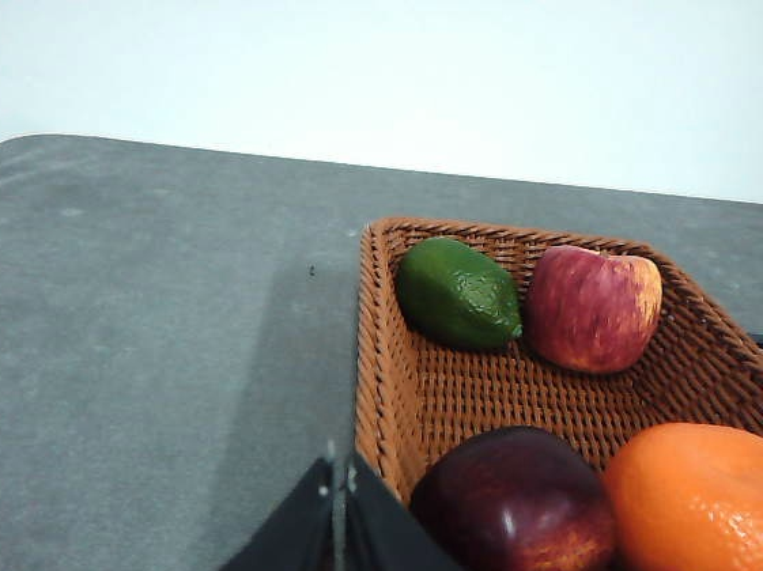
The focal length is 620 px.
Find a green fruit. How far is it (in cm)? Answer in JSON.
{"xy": [456, 295], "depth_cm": 35.0}
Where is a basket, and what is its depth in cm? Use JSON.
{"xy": [426, 397], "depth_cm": 33.2}
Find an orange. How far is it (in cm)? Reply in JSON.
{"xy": [683, 483], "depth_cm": 21.4}
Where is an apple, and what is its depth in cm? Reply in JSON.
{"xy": [513, 503], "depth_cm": 19.8}
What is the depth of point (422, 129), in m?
0.70
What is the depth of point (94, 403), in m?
0.32
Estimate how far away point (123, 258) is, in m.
0.46
